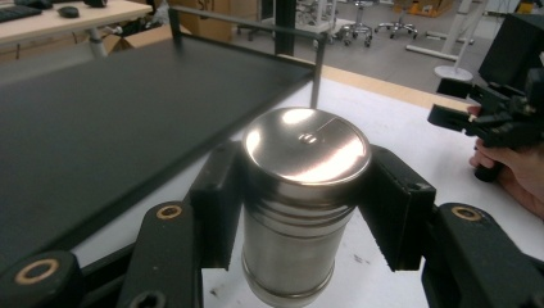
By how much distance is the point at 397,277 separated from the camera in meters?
0.268

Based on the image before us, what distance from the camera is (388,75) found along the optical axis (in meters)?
2.294

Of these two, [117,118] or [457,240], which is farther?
[117,118]

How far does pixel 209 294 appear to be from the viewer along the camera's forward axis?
0.826ft

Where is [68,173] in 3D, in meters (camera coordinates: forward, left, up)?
(0.157, 0.116, -0.011)

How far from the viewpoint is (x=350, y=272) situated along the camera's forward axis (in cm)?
27.2

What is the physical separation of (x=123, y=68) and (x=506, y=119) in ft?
1.351

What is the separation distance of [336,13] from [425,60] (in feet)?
4.963

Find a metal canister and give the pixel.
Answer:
(302,193)

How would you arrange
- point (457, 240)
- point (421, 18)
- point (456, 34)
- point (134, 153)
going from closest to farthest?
point (457, 240) < point (134, 153) < point (456, 34) < point (421, 18)

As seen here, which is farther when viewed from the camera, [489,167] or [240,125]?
[489,167]

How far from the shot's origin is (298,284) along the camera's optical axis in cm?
9.3

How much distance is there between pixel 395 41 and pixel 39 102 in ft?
11.106

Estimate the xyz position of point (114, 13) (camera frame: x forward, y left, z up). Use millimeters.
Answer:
(1154, 659, 590)

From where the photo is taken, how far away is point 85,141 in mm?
181

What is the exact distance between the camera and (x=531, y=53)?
68.44 inches

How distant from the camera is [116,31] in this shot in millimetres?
2058

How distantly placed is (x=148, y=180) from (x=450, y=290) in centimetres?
14.5
